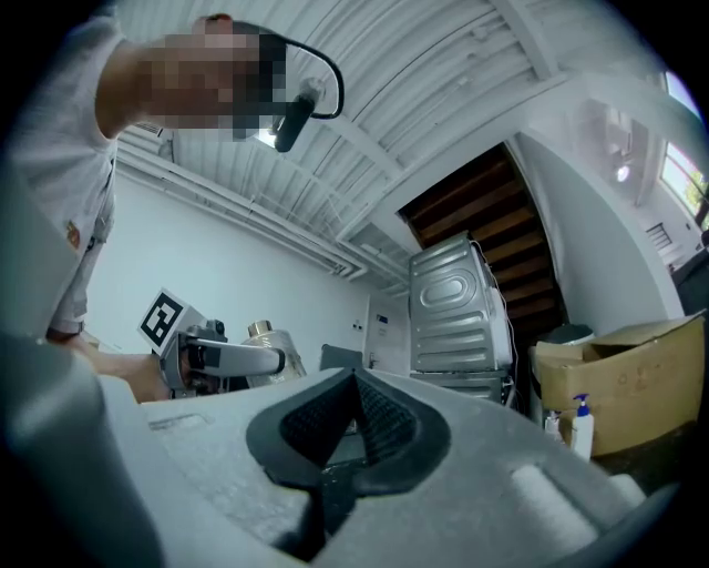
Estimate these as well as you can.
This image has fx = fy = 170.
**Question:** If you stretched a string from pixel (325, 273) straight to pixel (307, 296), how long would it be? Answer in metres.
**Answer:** Around 0.511 metres

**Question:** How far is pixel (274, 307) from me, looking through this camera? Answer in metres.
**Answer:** Around 1.985 metres

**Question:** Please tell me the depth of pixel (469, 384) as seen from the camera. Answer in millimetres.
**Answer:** Around 635 millimetres

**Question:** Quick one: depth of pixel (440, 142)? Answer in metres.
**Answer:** Around 1.093 metres

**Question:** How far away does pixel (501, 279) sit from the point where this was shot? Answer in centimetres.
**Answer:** Around 156.6 centimetres

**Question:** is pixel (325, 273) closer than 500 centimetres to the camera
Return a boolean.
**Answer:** True

